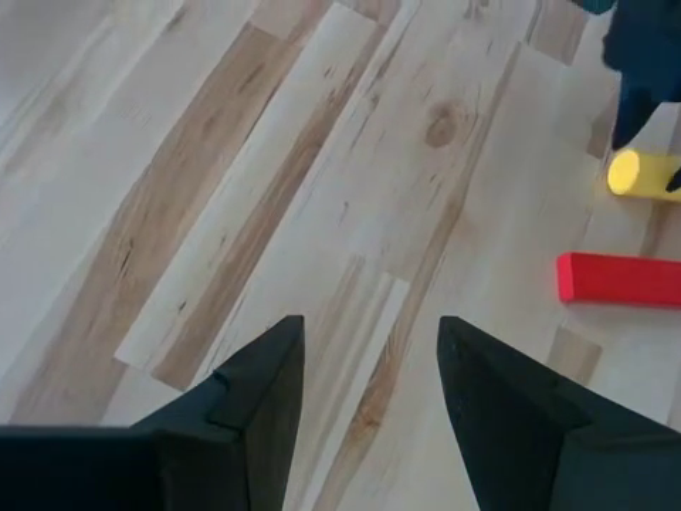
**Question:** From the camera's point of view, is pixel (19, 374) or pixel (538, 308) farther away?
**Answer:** pixel (538, 308)

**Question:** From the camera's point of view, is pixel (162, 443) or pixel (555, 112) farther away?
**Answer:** pixel (555, 112)

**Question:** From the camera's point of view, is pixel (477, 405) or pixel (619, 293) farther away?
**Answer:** pixel (619, 293)

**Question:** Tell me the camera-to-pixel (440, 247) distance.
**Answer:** 29.0 cm

